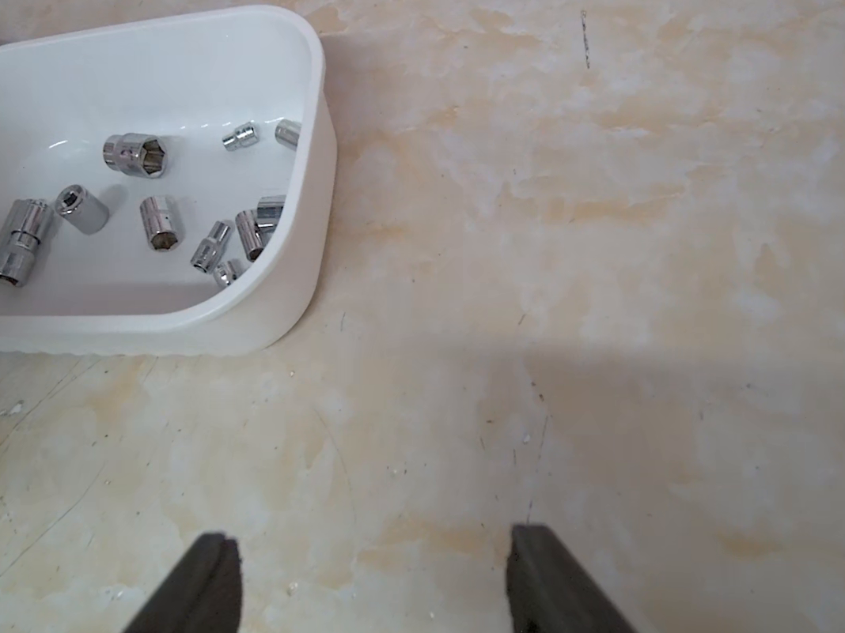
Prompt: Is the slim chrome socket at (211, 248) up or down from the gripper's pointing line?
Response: Down

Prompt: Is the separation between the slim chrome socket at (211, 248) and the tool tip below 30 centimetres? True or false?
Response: True

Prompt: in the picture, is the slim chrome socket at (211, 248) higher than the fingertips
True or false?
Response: True

